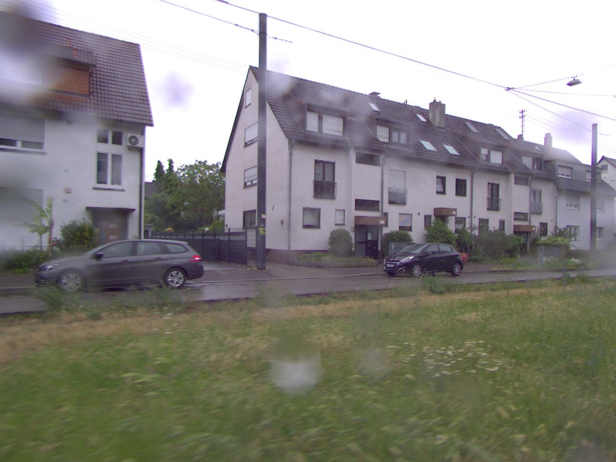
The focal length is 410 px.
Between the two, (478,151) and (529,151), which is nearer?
(478,151)

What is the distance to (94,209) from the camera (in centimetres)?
1819

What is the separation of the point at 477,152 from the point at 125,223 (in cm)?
2600

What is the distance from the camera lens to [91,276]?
11.2 m

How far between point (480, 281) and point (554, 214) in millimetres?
29102

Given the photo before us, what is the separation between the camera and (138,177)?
1900cm

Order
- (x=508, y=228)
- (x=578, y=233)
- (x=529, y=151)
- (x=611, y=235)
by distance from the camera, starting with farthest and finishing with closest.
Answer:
(x=611, y=235)
(x=578, y=233)
(x=529, y=151)
(x=508, y=228)

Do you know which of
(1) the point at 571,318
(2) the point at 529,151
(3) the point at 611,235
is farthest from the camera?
(3) the point at 611,235

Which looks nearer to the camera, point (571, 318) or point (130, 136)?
point (571, 318)

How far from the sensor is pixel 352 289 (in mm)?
10412

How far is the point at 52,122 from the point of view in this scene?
17401mm

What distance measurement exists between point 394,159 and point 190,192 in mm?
41080

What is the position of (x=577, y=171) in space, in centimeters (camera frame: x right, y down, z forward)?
(2628, -553, 3972)

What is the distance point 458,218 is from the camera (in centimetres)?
3127

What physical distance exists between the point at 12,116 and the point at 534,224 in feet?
119

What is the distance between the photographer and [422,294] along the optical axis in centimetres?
1024

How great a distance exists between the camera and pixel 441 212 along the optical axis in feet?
96.9

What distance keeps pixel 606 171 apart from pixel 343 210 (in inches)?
1663

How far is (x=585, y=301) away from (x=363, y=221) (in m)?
18.5

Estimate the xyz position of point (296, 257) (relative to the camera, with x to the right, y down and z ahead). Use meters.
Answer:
(-0.64, 1.41, 22.15)

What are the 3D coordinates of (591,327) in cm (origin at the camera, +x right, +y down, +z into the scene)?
(383, 126, 549)

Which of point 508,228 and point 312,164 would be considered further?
point 508,228

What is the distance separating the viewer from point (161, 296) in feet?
26.6
